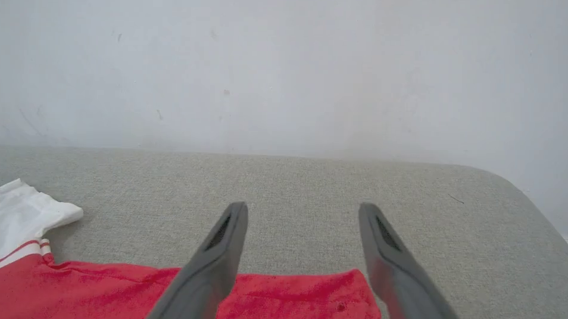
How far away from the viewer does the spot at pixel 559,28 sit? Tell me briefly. Estimated at 375 millimetres.
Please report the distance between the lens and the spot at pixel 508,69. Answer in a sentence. Its depth is about 416 millimetres.
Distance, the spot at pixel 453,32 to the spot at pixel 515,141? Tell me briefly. About 238 millimetres.
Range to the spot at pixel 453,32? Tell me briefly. Around 397 millimetres.
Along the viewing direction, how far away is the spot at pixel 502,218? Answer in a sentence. The camera is 316 millimetres from the spot at pixel 502,218.
